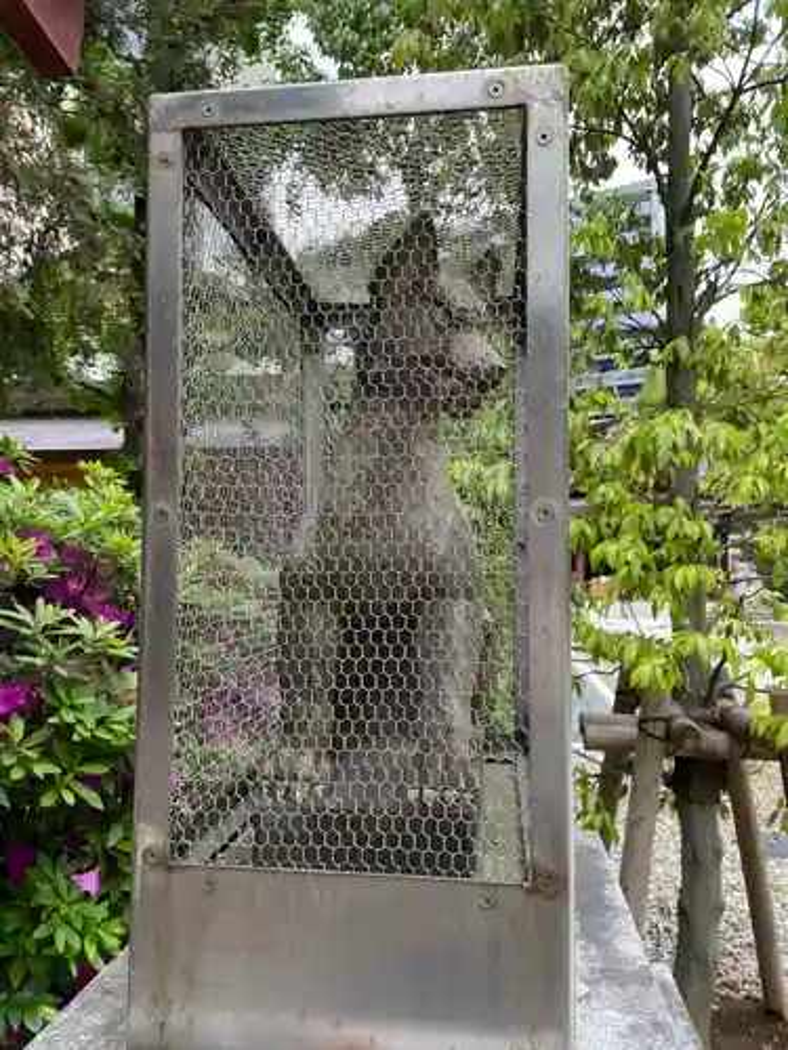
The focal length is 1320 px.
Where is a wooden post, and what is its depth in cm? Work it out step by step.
Pixel: (644, 805)
Edge pixels: (637, 929), (656, 694)
Size in the image = √((656 − 637)² + (929 − 694)²) = 236 px
Real size ≈ 48.1 cm
Distance = focal length × real size ÷ size in the image = 1320 × 48.1 ÷ 236 = 269.0 cm
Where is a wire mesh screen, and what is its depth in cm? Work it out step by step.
Pixel: (349, 496)
Edge pixels: (337, 868), (356, 124)
Size in the image = √((356 − 337)² + (868 − 124)²) = 744 px
Real size ≈ 75.1 cm
Distance = focal length × real size ÷ size in the image = 1320 × 75.1 ÷ 744 = 133.2 cm
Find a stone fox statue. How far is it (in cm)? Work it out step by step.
Pixel: (391, 538)
Edge pixels: (370, 752), (425, 215)
Size in the image = √((425 − 370)² + (752 − 215)²) = 540 px
Real size ≈ 54.0 cm
Distance = focal length × real size ÷ size in the image = 1320 × 54.0 ÷ 540 = 132.0 cm
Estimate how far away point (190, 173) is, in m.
1.266
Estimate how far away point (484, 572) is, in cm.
135.8
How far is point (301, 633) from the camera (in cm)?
132.5
